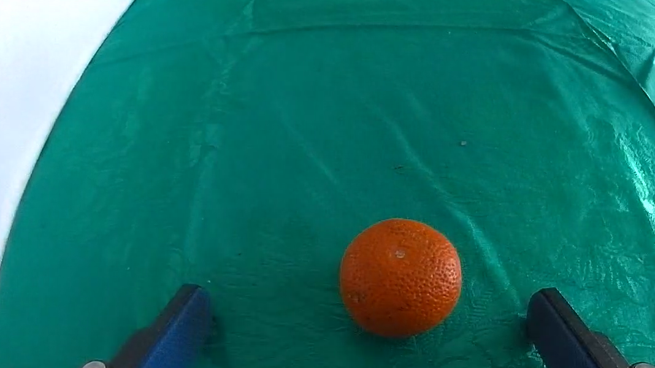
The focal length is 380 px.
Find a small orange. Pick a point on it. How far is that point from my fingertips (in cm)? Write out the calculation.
Where the fingertips would meet: at (368, 282), depth ≈ 13.1 cm
Small orange: at (398, 270), depth ≈ 9.3 cm
Forward = object depth − fingertip depth = 9.3 − 13.1 = -3.8 cm
Right of the fingertips ≈ 0.8 cm
Down from the fingertips ≈ -1.3 cm
Straight-line distance = √(forward² + right² + down²) = √((-3.8)² + 0.8² + (-1.3)²) = 4.1 cm
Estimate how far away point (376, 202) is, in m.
0.135
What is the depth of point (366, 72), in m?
0.179
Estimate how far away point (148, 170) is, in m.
0.143
